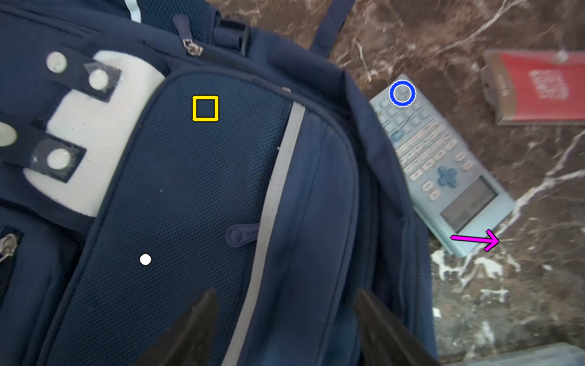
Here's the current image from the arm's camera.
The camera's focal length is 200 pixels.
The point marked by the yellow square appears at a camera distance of fifteen centimetres.
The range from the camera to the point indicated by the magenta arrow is twenty centimetres.
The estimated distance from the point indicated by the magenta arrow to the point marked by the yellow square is twenty-nine centimetres.
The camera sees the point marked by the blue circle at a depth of twenty-one centimetres.
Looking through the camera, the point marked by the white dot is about thirteen centimetres away.
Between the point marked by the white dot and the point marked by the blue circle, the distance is twenty-six centimetres.
